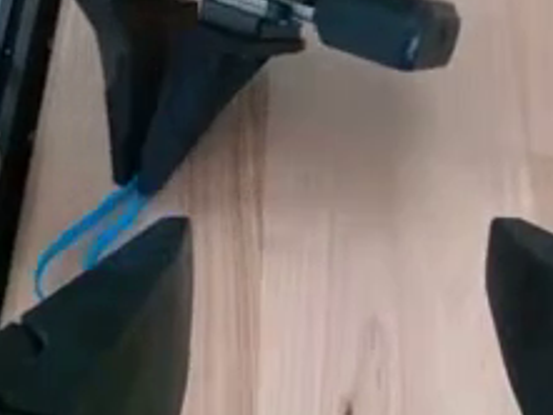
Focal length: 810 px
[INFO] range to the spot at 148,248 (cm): 9.4
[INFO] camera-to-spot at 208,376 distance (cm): 27.7
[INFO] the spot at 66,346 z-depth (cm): 7.0
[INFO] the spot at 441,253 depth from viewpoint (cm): 27.8
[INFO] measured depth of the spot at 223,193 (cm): 30.2
